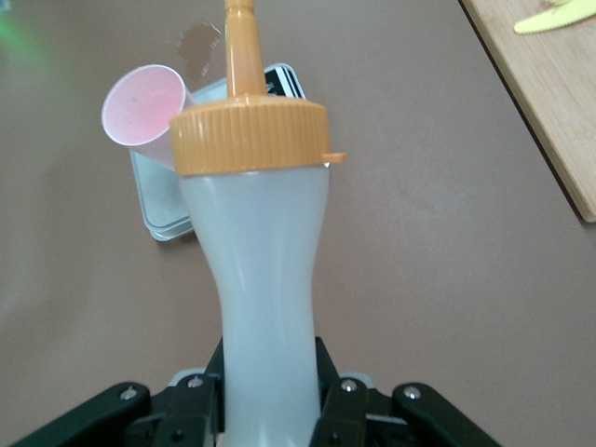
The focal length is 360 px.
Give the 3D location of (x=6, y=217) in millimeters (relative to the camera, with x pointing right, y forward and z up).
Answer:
(-372, 453, 10)

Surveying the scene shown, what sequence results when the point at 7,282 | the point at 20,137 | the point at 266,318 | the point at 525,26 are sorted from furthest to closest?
the point at 20,137 > the point at 7,282 > the point at 525,26 > the point at 266,318

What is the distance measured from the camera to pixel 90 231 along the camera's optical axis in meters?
0.419

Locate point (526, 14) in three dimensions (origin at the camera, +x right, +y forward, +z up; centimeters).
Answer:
(22.0, 34.8, 20.6)

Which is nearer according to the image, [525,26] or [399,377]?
[399,377]

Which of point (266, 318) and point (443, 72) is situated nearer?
point (266, 318)

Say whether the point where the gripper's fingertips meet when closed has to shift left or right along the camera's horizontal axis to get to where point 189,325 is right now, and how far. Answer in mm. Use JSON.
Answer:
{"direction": "left", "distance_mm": 101}

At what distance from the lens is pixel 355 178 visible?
363 mm

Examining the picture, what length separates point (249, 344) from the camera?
0.102 m

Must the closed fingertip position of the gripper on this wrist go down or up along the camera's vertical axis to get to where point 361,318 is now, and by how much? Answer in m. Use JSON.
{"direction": "down", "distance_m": 0.025}

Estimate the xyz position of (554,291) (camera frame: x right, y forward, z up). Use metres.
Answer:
(0.211, 0.296, -0.055)

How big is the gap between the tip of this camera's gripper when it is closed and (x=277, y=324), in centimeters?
7.1

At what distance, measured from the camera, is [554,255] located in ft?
0.995

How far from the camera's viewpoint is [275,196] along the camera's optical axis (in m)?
0.096

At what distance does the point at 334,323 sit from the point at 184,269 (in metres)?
0.166

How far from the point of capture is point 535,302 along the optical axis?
0.297m

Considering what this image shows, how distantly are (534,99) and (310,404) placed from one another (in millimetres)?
347

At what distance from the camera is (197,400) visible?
0.345ft

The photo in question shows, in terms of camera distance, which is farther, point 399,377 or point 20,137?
point 20,137

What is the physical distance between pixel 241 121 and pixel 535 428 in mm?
324

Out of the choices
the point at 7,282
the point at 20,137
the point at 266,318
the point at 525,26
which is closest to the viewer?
the point at 266,318

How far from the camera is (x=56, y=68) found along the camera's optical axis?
0.510m

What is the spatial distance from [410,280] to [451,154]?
13.0 centimetres

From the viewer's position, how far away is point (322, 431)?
8.8cm

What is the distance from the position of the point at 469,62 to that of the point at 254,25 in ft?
1.118

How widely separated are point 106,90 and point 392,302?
448 millimetres

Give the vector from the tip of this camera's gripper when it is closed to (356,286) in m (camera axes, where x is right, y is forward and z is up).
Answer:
(0.062, 0.170, 0.003)
